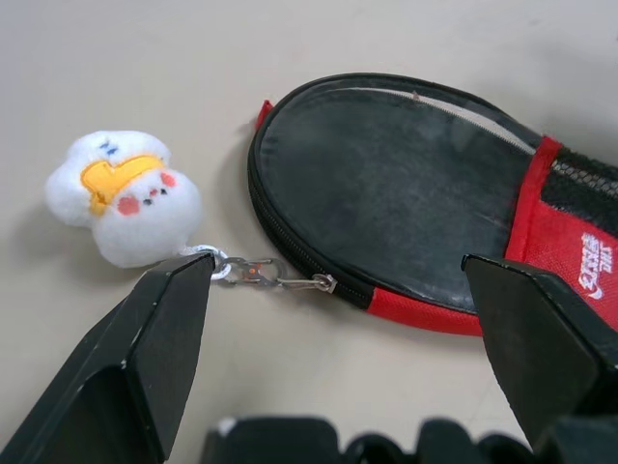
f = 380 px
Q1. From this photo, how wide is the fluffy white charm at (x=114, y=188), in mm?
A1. 63 mm.

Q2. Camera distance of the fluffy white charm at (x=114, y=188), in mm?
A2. 150 mm.

